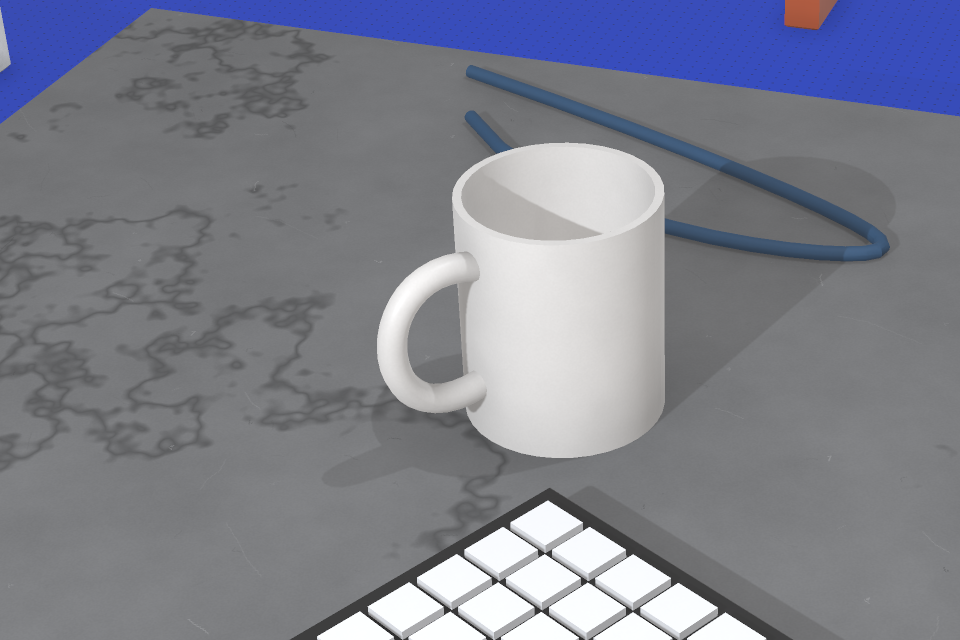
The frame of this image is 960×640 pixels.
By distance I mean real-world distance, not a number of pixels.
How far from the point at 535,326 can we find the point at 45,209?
28.3 centimetres

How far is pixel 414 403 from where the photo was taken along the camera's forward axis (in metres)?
0.687

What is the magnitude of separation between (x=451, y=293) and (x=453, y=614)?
0.209m

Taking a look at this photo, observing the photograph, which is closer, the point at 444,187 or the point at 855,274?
the point at 855,274

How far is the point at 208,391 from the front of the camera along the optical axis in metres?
0.746

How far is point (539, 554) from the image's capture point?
636 mm

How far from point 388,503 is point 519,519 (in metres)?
0.057

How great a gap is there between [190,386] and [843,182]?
287mm

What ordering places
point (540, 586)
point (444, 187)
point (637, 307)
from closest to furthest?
point (540, 586)
point (637, 307)
point (444, 187)

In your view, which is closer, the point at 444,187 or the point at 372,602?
the point at 372,602

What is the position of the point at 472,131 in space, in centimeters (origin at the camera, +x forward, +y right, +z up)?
(90.9, -0.3, 8.3)

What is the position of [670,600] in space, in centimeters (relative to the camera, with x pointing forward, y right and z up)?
(61.0, 5.6, -8.3)

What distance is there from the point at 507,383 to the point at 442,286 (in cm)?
4.4

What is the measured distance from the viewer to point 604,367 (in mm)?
684

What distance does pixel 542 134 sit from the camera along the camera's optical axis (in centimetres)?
90.3

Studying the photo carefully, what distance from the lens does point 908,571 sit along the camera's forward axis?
64.2cm

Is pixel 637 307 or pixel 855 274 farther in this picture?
pixel 855 274

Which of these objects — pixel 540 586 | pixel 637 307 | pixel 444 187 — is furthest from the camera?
pixel 444 187

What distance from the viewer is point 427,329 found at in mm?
774

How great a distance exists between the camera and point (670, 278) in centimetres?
79.6

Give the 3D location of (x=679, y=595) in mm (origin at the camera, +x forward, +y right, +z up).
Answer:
(612, 59, -81)

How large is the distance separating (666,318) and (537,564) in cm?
17.1

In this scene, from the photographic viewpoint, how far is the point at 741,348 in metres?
0.753
